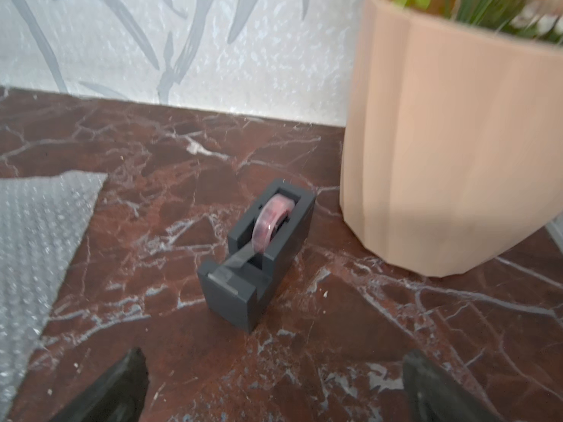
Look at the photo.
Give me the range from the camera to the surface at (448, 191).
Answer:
16.7 cm
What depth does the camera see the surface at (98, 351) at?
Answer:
19.0 cm
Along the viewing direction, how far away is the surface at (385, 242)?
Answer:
23.5 cm
